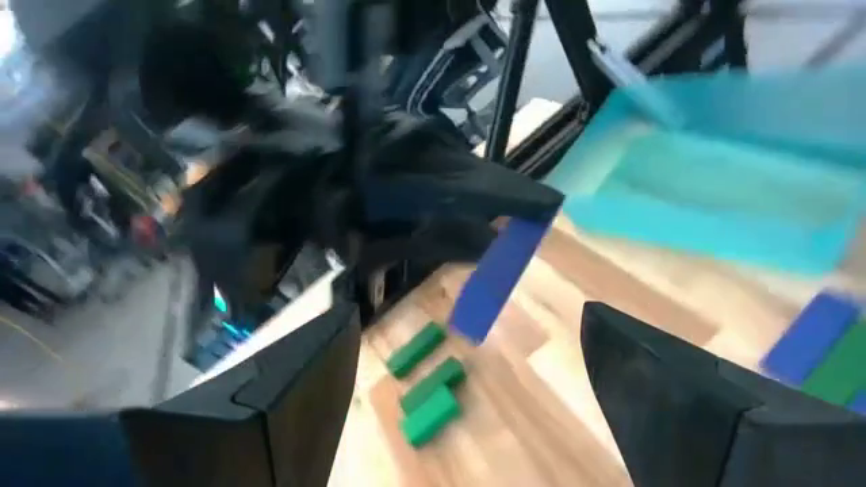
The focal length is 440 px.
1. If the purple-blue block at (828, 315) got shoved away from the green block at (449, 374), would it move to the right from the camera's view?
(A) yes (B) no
(A)
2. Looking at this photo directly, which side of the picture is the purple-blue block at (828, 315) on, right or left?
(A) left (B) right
(B)
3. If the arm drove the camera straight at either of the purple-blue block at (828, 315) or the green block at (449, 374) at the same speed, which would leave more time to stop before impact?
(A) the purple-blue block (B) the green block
(B)
